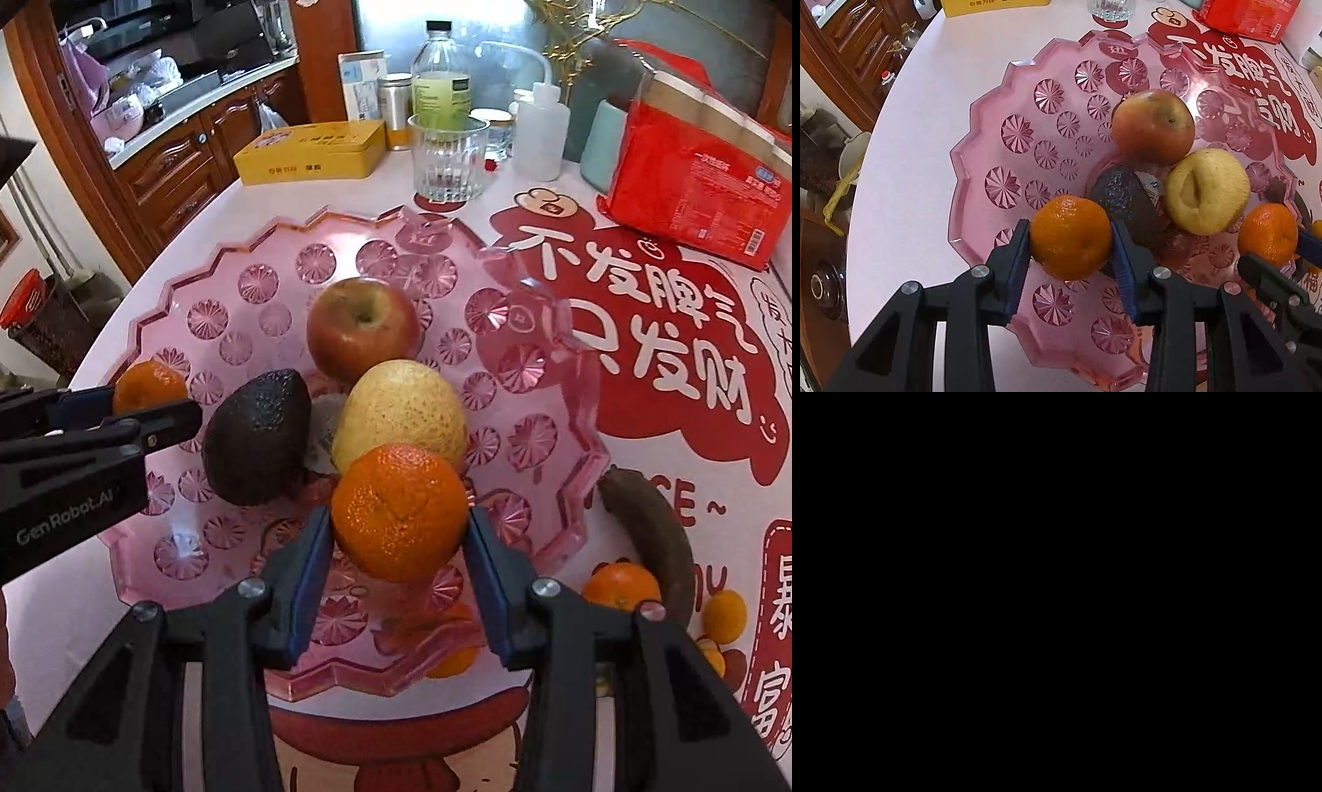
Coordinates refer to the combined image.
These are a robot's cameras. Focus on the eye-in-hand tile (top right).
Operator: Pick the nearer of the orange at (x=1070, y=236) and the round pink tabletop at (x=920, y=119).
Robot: The orange.
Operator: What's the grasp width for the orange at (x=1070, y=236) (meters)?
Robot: ~0.036 m.
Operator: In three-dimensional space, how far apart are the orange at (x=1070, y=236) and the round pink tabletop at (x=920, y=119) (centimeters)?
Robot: ~22.9 cm.
